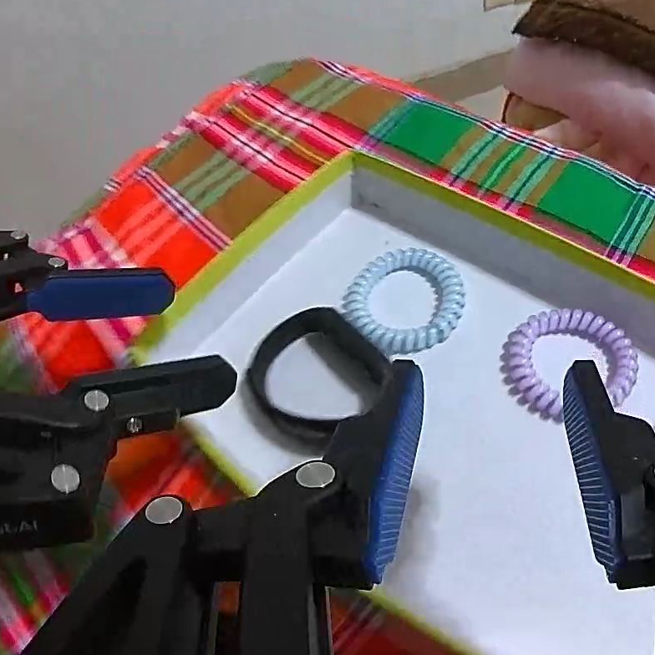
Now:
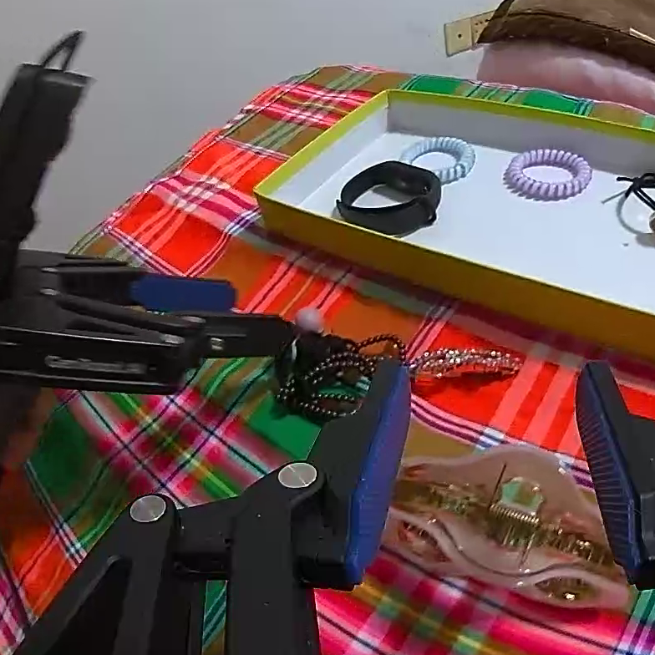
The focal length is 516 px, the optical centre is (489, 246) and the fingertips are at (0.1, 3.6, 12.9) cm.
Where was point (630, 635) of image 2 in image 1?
out of view
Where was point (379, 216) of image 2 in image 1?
[302, 435]
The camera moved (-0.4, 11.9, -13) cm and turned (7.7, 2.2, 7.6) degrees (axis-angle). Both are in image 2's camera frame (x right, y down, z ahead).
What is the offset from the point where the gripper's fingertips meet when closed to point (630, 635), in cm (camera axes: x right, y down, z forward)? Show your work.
In image 1: out of view, so can't triangulate
Depth ~ 13.7 cm
Right of the camera ~ 4.9 cm
Down from the camera ~ 13.6 cm
From the fingertips = (right, down, depth) - fingertips = (4.9, 13.6, 13.7) - (0.1, 3.6, 12.9) = (4.8, 10.0, 0.8) cm
Between the fingers? no
